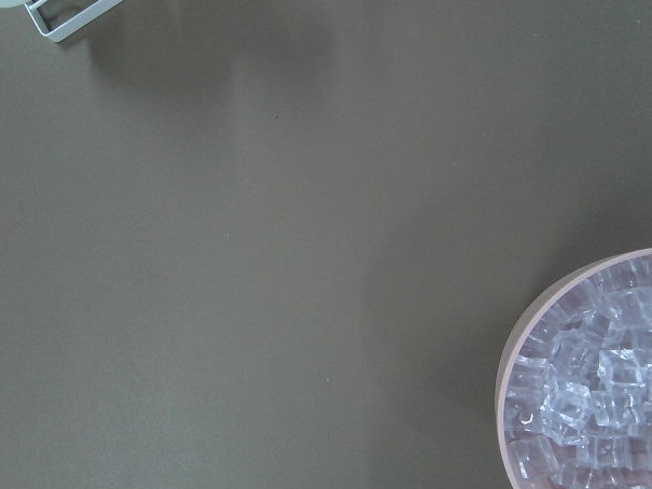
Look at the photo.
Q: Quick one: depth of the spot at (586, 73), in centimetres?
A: 37.1
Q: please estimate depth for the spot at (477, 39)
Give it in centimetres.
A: 37.8
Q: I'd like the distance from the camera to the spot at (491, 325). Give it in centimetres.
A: 38.4
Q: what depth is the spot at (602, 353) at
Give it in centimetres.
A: 32.1
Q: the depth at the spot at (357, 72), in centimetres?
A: 38.6
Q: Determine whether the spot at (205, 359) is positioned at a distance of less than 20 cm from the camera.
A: no
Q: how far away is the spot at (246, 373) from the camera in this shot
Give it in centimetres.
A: 40.2
